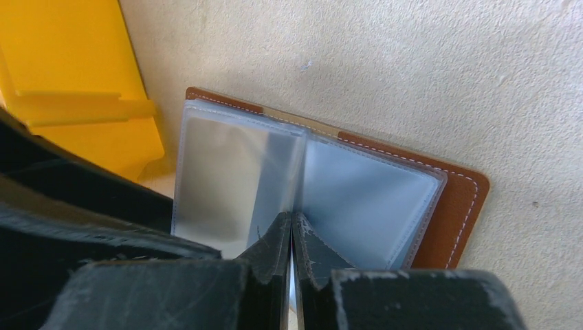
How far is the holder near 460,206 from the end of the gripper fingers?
0.075m
